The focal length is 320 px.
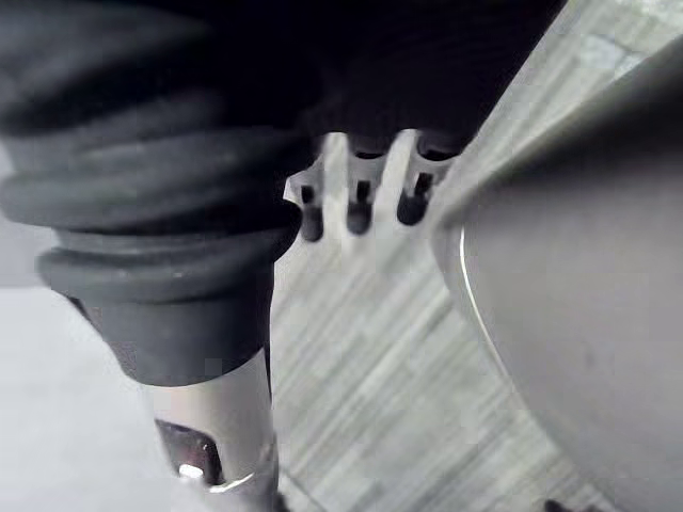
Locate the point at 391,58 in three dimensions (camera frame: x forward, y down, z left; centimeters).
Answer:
(7.6, -5.0, -1.4)

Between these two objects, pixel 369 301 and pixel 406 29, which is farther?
pixel 369 301

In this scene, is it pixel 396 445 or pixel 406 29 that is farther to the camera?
pixel 396 445

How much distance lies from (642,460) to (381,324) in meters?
0.45

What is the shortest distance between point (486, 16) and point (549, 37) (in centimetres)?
57.4

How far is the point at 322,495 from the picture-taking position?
0.68m

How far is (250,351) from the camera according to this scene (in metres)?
0.06

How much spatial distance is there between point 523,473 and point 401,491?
0.713 ft

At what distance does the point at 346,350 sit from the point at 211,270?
1.985ft

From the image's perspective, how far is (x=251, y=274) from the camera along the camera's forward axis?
0.05m

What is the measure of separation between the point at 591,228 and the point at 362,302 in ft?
1.59

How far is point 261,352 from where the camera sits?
6.8 centimetres

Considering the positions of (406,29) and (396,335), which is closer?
(406,29)

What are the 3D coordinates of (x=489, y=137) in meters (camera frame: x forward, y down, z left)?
(0.514, -0.210, -0.249)

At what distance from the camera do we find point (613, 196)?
12.9 cm

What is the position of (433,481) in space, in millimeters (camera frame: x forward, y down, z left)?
(594, 387, -186)

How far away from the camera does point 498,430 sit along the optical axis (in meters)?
0.55

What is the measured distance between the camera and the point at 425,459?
596 mm

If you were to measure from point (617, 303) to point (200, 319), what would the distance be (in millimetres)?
153

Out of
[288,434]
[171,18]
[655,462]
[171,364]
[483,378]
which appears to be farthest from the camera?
[288,434]

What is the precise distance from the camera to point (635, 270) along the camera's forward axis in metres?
0.12

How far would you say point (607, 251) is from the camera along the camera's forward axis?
12.8 centimetres

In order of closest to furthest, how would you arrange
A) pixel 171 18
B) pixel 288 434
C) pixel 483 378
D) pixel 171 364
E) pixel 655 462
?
pixel 171 18 < pixel 171 364 < pixel 655 462 < pixel 483 378 < pixel 288 434
